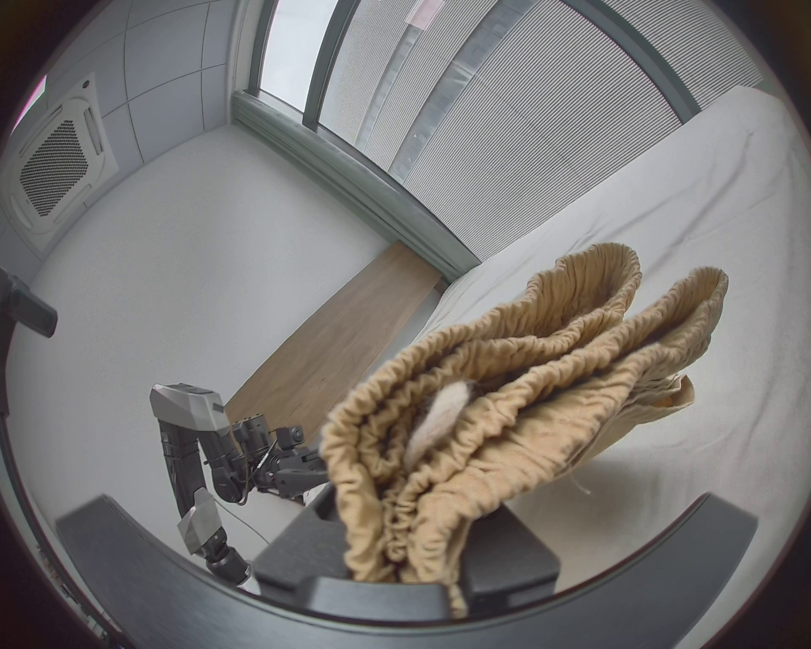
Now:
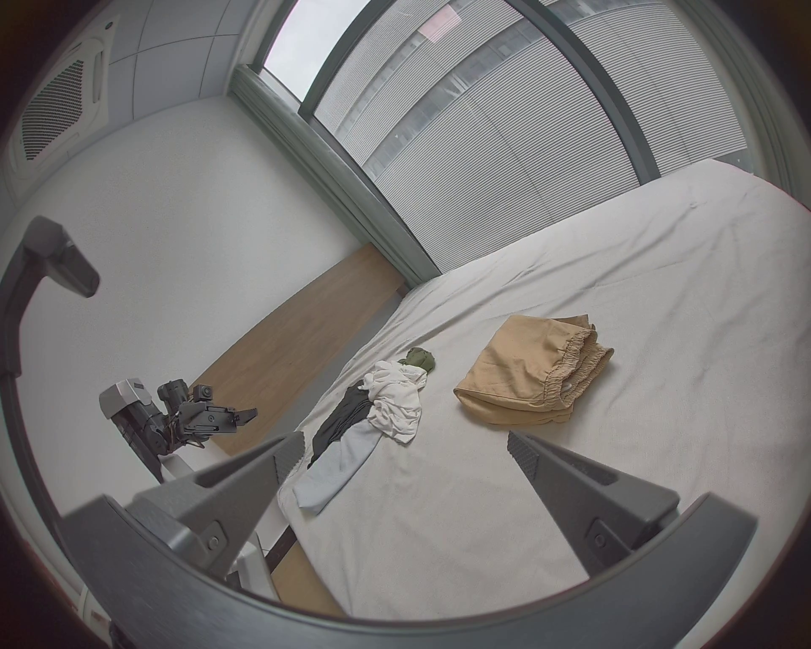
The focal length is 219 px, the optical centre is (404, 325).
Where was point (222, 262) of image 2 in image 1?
[246, 282]
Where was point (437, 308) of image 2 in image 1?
[480, 301]
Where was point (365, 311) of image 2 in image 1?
[401, 315]
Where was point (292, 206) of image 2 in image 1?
[313, 216]
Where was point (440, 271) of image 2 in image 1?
[479, 260]
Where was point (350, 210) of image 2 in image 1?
[372, 209]
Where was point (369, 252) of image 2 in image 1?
[399, 250]
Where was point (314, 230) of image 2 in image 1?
[338, 237]
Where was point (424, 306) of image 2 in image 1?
[465, 301]
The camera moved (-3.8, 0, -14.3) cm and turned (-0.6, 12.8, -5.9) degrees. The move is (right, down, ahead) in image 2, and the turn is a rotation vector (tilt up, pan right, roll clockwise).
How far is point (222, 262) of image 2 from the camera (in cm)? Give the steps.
Match in image 1: (246, 282)
Lens distortion: too large to triangulate
Depth ≈ 92.5 cm
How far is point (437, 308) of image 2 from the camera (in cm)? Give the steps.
Match in image 1: (480, 301)
Lens distortion: small
With the camera's turn undone = (480, 301) rotated by (0.6, -12.8, 5.9) degrees = (430, 305)
Parallax in x = 430 - 437 = -7 px, too small to triangulate
Depth ≈ 98.6 cm
